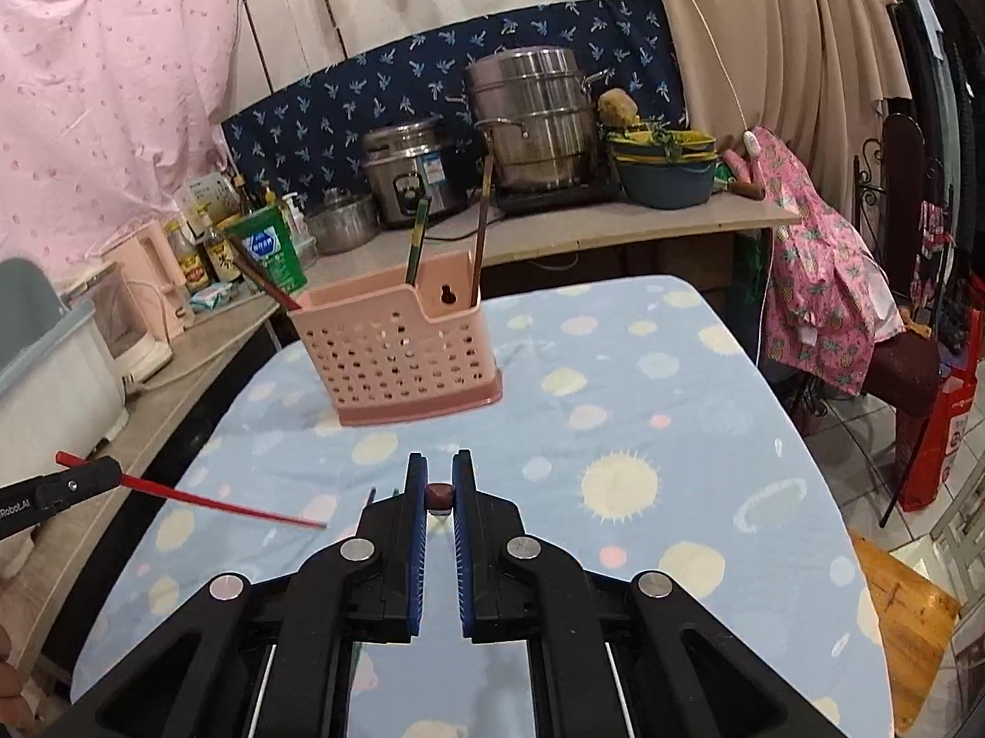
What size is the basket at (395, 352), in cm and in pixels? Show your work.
Physical size ≈ 16.0 cm
Edges: (376, 272), (414, 420)
Size in pixels = √((414 − 376)² + (420 − 272)²) = 153 px
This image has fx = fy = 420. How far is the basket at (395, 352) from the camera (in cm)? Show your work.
Distance = focal length × physical size ÷ size in pixels = 420 × 16.0 ÷ 153 = 43.9 cm
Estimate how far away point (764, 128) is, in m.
0.785
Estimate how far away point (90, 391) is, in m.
0.416
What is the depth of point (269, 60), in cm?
107.6
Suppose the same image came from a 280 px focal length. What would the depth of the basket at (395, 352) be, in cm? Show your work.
Distance = focal length × physical size ÷ size in pixels = 280 × 16.0 ÷ 153 = 29.3 cm
